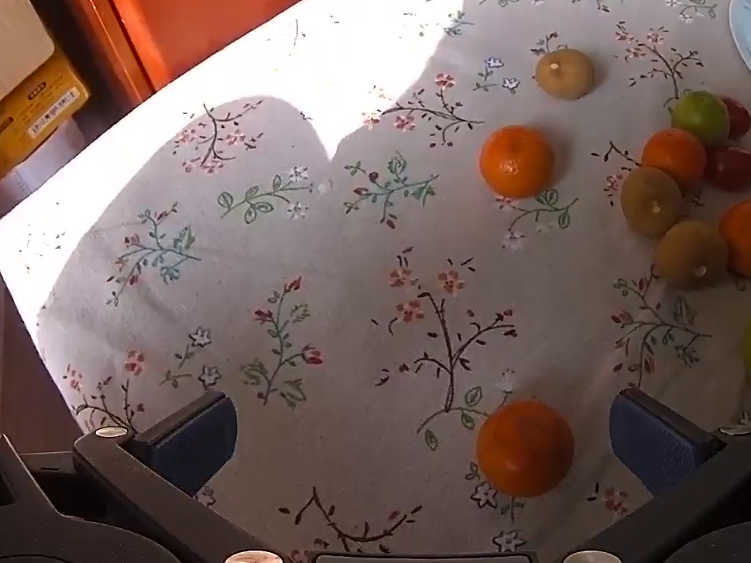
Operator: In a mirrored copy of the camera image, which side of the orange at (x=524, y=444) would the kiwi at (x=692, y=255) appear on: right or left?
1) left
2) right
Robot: 1
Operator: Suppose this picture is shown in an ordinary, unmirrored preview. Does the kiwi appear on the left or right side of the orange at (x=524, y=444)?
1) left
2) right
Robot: 2
